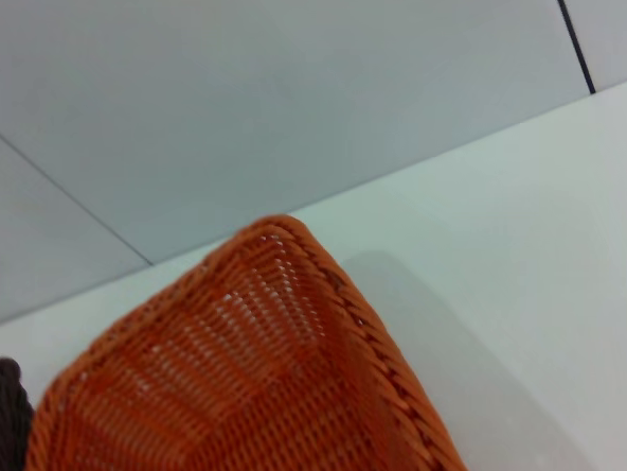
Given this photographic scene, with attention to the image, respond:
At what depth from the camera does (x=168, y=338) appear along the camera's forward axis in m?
0.433

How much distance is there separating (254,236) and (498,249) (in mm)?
161

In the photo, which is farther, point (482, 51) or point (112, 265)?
point (112, 265)

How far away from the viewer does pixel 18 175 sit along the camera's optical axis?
526mm

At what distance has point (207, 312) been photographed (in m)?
0.436

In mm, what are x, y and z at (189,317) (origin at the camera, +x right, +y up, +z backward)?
(-84, -55, -432)

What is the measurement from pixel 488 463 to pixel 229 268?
198 mm

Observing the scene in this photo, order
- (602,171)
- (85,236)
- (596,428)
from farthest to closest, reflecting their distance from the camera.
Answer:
(85,236) > (602,171) > (596,428)

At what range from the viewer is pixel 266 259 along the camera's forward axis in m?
0.430

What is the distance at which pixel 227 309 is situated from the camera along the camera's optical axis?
441 mm

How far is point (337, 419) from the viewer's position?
1.341 ft

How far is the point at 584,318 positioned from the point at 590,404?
52 millimetres

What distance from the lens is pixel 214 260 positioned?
421 millimetres

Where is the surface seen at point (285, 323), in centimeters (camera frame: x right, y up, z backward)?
(-2.0, -6.3, -45.7)

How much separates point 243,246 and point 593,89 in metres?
0.272

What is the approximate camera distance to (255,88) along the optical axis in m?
0.459

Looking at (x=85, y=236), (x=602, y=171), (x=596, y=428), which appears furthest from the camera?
(x=85, y=236)

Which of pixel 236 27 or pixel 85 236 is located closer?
pixel 236 27

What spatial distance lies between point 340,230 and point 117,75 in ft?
0.663

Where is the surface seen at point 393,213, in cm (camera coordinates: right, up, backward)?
(6.2, 1.7, -49.9)

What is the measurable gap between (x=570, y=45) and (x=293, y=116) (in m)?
0.196

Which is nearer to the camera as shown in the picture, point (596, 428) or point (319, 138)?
point (596, 428)

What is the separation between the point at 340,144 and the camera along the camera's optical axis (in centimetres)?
49.9
